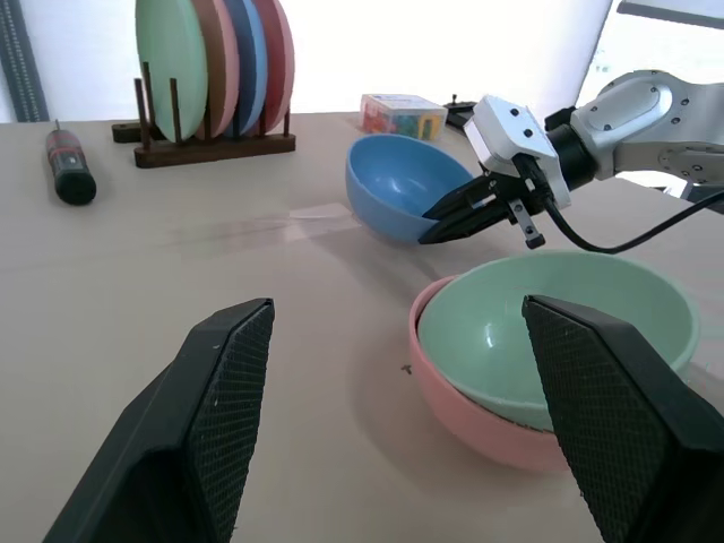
Depth to the surface at (x=387, y=241), please. I need it in inches. Round it. Number only.

17

What's the camera's distance to the blue bowl? I need it in inches. Round it. Number only.

18

Point to a pink bowl.

(x=475, y=413)

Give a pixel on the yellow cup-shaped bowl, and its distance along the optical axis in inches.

No yellow cup-shaped bowl visible.

